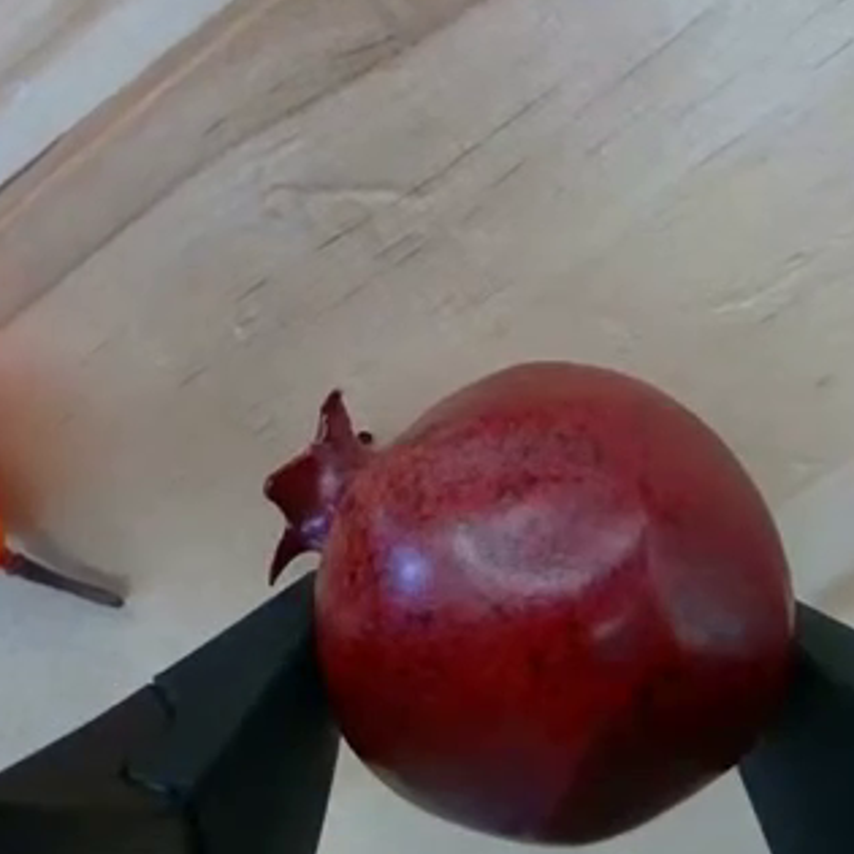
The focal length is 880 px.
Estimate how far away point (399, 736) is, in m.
0.08
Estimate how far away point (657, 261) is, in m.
0.11
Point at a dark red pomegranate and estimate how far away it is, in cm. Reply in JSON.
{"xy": [554, 586], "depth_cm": 7.0}
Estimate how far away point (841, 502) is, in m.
0.12
